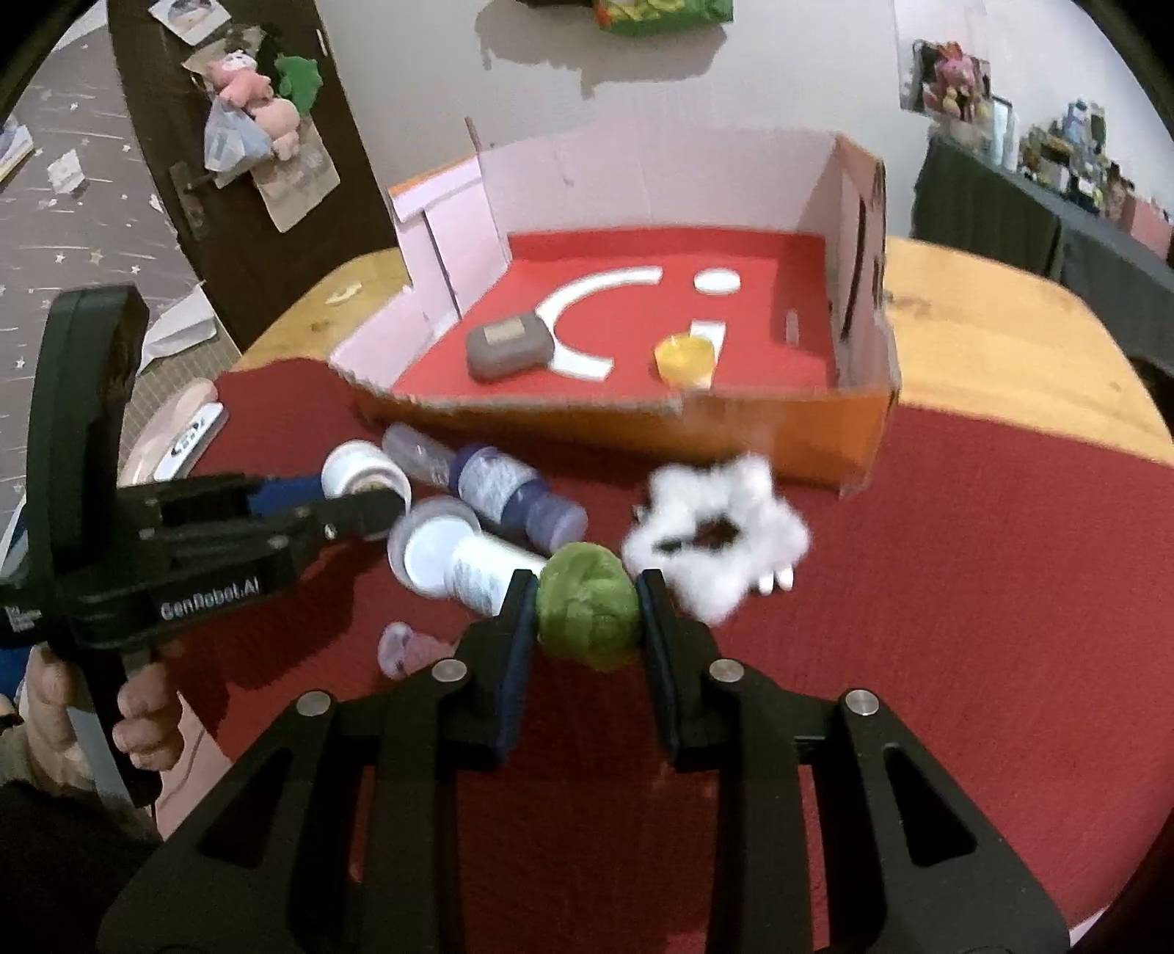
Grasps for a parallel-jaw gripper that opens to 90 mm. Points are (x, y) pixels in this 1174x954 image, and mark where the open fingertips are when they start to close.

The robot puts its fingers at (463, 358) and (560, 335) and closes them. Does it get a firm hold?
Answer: Yes

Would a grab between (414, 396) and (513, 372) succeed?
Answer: No

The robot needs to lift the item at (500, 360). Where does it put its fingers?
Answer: [[454, 372], [569, 336]]

